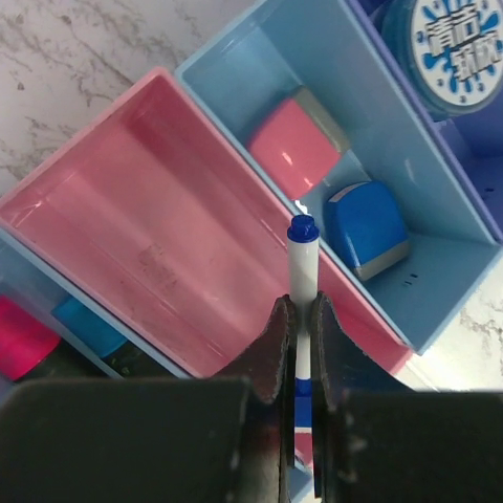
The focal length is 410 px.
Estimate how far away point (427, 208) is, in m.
0.237
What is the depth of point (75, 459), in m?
0.031
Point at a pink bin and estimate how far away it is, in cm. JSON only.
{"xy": [147, 210], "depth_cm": 21.0}
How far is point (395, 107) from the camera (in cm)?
18.9
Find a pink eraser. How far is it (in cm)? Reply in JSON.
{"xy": [8, 340], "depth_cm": 18.1}
